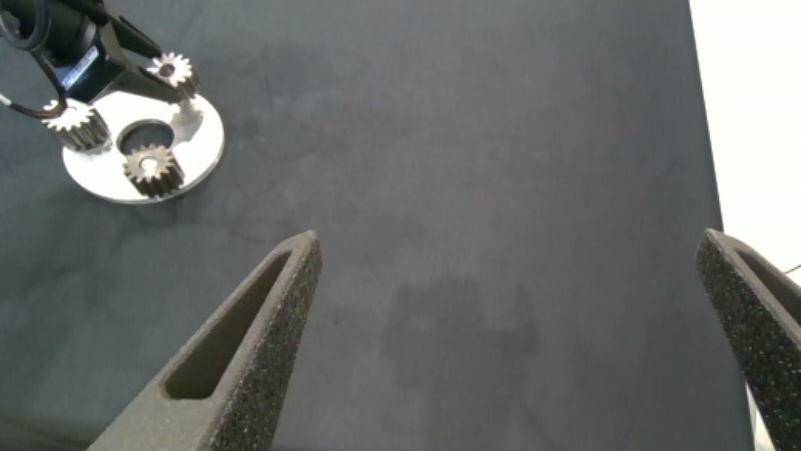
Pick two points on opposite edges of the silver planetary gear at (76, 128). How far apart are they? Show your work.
Actual size ≈ 3.9 cm
Edge pixels: (63, 141), (96, 112)
Apparent size = √((96 − 63)² + (141 − 112)²) = 44 px
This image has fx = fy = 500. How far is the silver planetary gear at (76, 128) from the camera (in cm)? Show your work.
Distance from the camera = focal length × actual size / apparent size = 500 × 3.9 / 44 = 44.3 cm
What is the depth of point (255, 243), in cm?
44.6
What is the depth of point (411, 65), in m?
0.561
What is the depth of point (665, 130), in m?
0.564
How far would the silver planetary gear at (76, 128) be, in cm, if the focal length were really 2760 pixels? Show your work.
Distance from the camera = focal length × actual size / apparent size = 2760 × 3.9 / 44 = 244.6 cm
